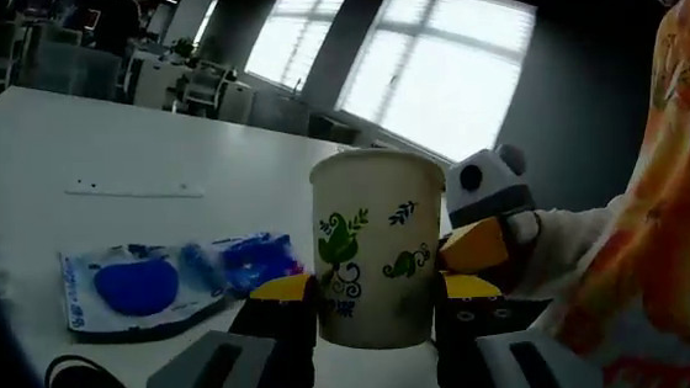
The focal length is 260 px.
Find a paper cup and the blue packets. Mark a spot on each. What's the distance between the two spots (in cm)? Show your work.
Paper cup: pixel (377, 245), depth ≈ 9.2 cm
Blue packets: pixel (171, 277), depth ≈ 20.5 cm
Gap across the image ≈ 25.4 cm
Depth gap = 20.5 − 9.2 = 11.3 cm
Distance = √(gap across the image² + depth gap²) = √(25.4² + 11.3²) = 27.8 cm
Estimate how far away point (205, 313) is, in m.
0.201
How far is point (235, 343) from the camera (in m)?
0.052
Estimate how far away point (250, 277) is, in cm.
28.8
